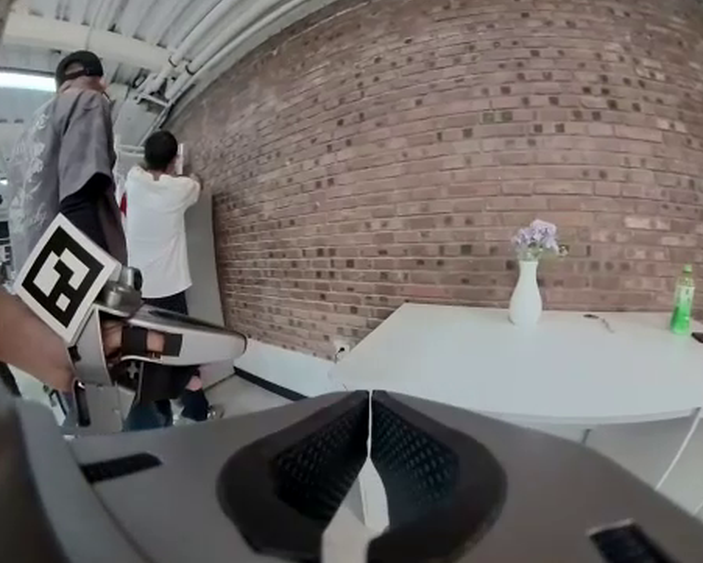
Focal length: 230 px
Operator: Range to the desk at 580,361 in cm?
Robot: 38.3 cm
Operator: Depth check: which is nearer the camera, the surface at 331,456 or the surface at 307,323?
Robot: the surface at 331,456
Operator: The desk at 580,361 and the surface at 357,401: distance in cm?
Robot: 60.4 cm
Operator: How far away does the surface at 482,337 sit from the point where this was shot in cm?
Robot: 59.1 cm
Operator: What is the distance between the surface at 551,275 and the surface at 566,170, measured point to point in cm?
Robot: 40.2 cm
